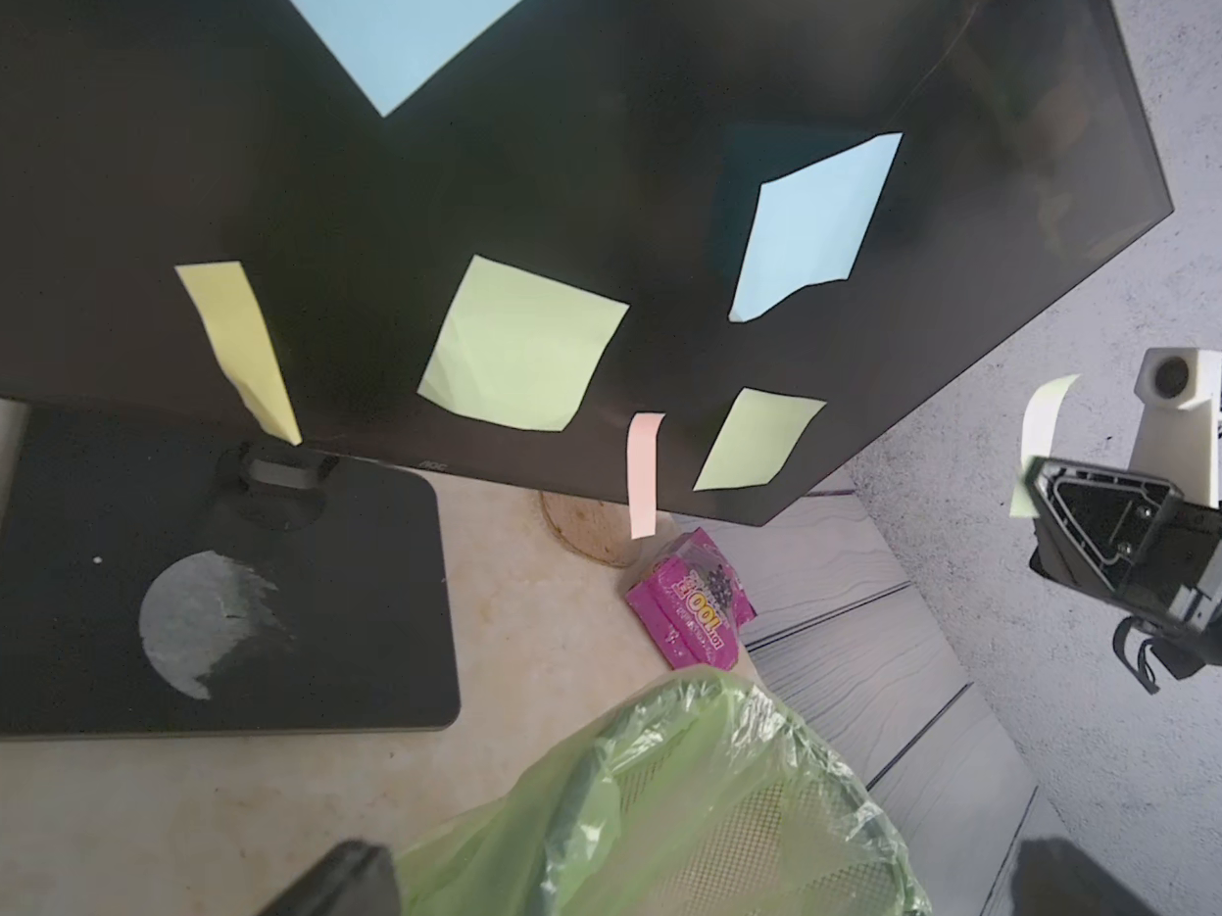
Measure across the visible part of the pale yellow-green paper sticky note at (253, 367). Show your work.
True size ≈ 7.2 cm
Opposite edges: (207, 263), (287, 441)
Apparent size = √((287 − 207)² + (441 − 263)²) = 195 px
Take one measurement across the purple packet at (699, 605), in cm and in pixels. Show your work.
True size ≈ 11.6 cm
Opposite edges: (653, 638), (737, 579)
Apparent size = √((737 − 653)² + (638 − 579)²) = 103 px
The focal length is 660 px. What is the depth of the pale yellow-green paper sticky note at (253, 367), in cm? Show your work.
Distance from the camera = focal length × true size ÷ apparent size = 660 × 7.2 ÷ 195 = 24.4 cm
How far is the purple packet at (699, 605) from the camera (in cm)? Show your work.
Distance from the camera = focal length × true size ÷ apparent size = 660 × 11.6 ÷ 103 = 74.3 cm
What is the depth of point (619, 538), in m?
0.72
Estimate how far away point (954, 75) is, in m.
0.27
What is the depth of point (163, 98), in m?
0.18
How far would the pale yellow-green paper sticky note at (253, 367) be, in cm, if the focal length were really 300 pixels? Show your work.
Distance from the camera = focal length × true size ÷ apparent size = 300 × 7.2 ÷ 195 = 11.1 cm
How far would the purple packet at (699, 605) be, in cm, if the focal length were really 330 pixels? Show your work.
Distance from the camera = focal length × true size ÷ apparent size = 330 × 11.6 ÷ 103 = 37.2 cm
